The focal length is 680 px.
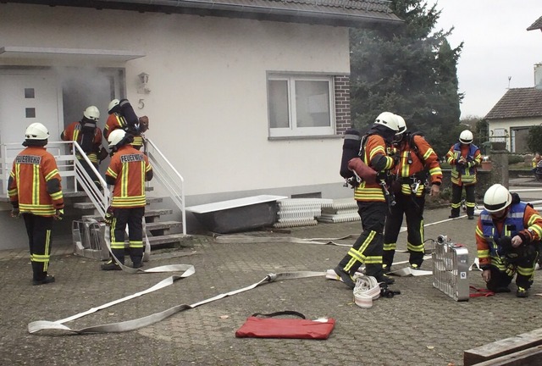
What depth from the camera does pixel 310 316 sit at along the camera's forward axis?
6117 millimetres

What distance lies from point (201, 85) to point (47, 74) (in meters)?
2.68

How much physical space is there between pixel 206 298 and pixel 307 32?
26.0 ft

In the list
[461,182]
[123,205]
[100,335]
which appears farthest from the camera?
[461,182]

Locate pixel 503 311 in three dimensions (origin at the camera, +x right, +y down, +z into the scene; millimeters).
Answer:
(2084, 1150, 6082)

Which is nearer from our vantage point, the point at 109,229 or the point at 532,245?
the point at 532,245

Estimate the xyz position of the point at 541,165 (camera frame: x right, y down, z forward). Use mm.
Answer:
(10850, -696, 27203)

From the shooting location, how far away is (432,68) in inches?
982

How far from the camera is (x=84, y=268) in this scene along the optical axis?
8969 mm

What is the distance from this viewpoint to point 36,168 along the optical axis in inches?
317

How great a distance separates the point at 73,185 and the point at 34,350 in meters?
6.32

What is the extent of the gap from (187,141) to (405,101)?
1399 centimetres

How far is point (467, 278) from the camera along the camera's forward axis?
6.40 m

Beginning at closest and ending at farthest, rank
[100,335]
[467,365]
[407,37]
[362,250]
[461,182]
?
[467,365]
[100,335]
[362,250]
[461,182]
[407,37]

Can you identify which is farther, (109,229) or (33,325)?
(109,229)

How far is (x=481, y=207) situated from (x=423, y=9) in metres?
11.3

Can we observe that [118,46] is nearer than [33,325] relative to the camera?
No

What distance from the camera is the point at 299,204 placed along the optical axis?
487 inches

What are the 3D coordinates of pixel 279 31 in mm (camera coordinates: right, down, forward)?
(172, -2927, 13133)

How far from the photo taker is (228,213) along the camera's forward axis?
37.5ft

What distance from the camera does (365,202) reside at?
7.12 metres

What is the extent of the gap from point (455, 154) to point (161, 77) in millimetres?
6127

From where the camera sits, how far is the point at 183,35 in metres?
12.0
